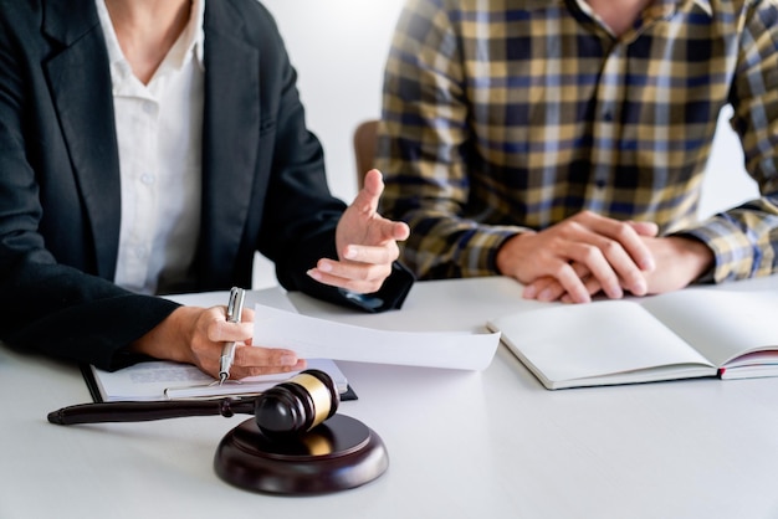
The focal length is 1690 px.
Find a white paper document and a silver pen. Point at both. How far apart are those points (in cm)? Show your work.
White paper document: pixel (189, 381), depth ≈ 135.3 cm
Silver pen: pixel (230, 345), depth ≈ 134.6 cm
Offset across the image ≈ 4.4 cm
Depth offset = 135.3 - 134.6 = 0.7 cm
Distance = sqrt(offset across the image^2 + depth offset^2) = sqrt(4.4^2 + 0.7^2) = 4.5 cm
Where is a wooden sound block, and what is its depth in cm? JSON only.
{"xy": [302, 458], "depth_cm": 118.3}
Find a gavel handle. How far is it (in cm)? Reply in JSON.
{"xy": [148, 410], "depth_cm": 125.0}
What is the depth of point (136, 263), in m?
1.72
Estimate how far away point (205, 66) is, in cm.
168.9
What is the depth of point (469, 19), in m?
1.92
